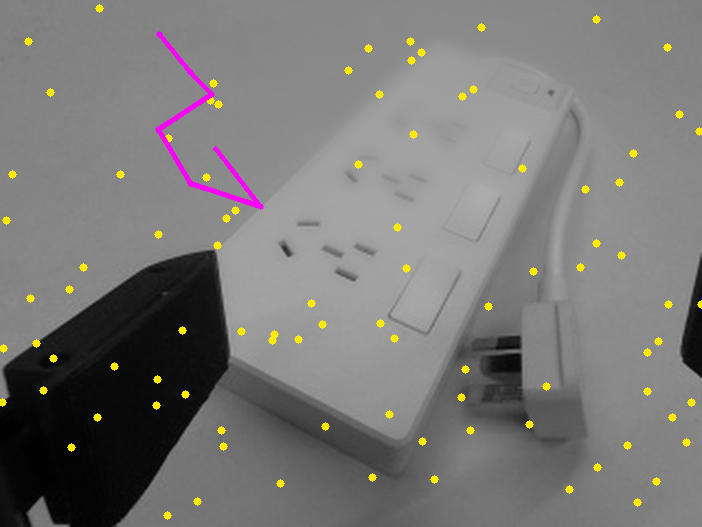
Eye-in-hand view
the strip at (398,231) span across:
8.4 cm
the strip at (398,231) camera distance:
17.4 cm
